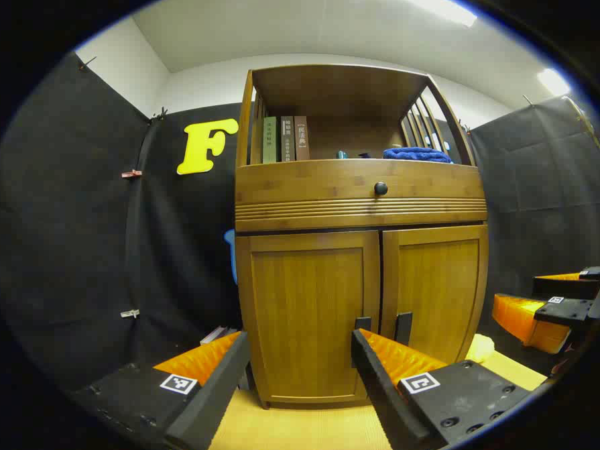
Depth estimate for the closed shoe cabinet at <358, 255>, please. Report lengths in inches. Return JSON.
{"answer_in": 15.3}

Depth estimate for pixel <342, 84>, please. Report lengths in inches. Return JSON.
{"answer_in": 23.1}

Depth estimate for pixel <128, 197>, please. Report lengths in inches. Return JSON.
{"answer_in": 30.2}

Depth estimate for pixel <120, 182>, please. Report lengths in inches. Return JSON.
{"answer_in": 28.1}

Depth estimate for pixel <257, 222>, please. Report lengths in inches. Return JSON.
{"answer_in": 15.7}

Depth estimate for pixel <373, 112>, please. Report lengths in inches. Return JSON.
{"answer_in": 30.1}

